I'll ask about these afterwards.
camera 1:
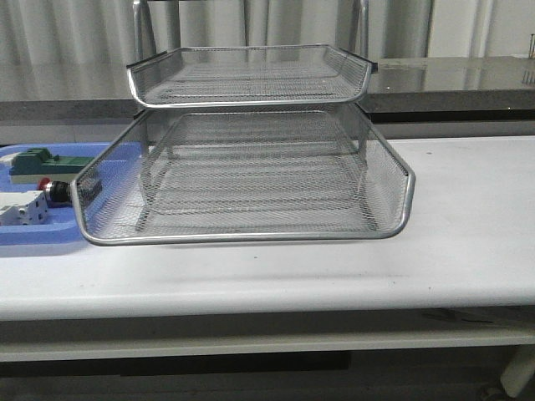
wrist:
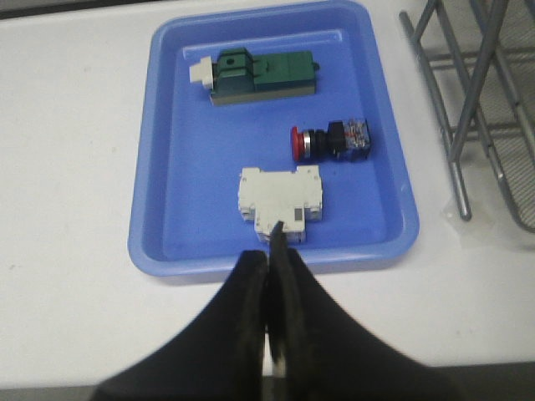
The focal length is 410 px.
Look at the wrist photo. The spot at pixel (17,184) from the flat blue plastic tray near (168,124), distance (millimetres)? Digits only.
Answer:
178
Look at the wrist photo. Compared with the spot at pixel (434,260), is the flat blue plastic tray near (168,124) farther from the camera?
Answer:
Yes.
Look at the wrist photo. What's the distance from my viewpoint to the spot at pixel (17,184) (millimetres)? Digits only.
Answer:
457
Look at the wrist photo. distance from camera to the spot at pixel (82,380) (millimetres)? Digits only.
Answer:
355
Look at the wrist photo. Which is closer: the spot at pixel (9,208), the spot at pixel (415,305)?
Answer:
spot at pixel (415,305)
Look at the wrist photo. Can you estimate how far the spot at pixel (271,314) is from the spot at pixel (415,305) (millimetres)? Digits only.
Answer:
285
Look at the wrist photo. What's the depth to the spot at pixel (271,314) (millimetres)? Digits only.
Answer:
106
